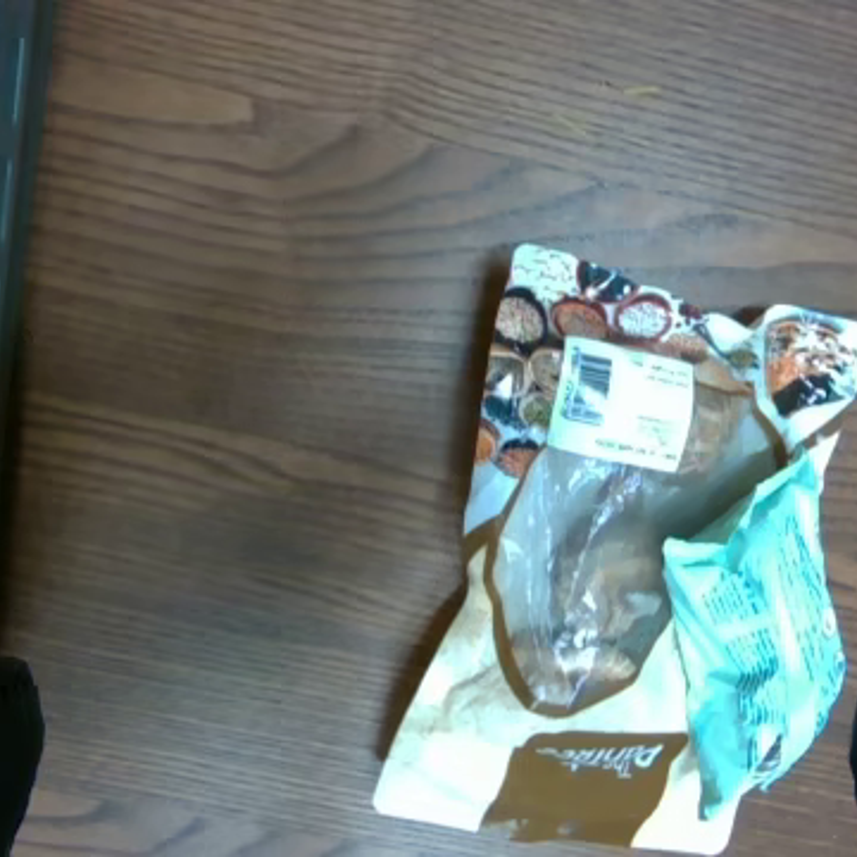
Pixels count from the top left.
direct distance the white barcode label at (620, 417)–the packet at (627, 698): 0.11 meters
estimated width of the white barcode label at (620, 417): 0.05 meters
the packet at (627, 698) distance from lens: 0.29 meters
